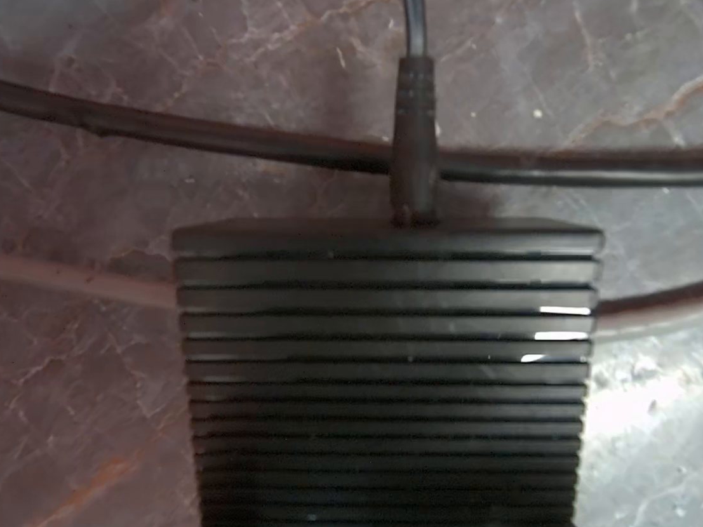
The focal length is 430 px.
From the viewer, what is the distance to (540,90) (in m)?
0.10

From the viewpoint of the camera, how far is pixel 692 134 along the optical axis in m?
0.10

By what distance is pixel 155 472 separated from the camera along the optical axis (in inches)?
4.60

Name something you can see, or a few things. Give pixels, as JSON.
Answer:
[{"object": "black ribbed box", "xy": [383, 376]}, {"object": "dark cable", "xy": [174, 125]}, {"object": "round barrel connector", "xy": [415, 131]}]

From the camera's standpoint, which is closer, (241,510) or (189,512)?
(241,510)

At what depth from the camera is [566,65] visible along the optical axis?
0.10 metres

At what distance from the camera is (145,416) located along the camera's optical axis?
4.59 inches

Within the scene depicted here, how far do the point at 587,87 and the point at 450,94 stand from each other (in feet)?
0.10

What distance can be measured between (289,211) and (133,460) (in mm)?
76

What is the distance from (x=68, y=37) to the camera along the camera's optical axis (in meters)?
0.12

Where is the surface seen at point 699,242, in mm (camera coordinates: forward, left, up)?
(96, -82, 5)

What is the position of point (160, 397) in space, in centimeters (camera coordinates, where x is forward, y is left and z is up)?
(11.6, 5.0, -3.4)

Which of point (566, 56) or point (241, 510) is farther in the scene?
point (566, 56)

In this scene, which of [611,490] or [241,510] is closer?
[241,510]

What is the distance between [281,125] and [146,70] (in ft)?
0.12

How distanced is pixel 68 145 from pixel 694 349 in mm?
162

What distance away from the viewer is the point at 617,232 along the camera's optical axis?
98 millimetres

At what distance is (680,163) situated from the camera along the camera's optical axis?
95 mm
